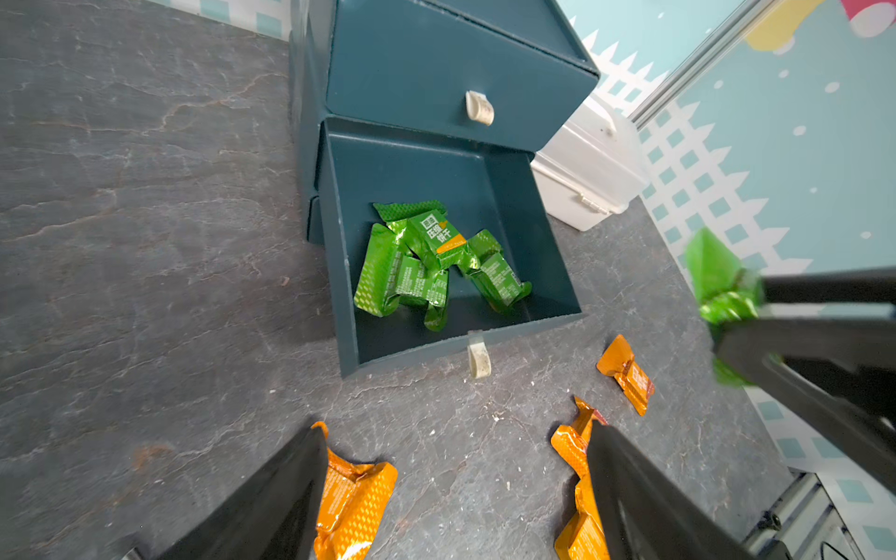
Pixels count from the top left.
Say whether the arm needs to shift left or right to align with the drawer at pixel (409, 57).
Left
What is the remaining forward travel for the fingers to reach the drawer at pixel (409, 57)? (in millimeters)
Around 153 millimeters
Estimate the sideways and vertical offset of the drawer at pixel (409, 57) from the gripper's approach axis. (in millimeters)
Left: 25 millimeters, up: 110 millimeters
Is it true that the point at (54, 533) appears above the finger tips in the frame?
No
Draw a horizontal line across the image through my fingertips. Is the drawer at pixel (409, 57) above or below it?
Above
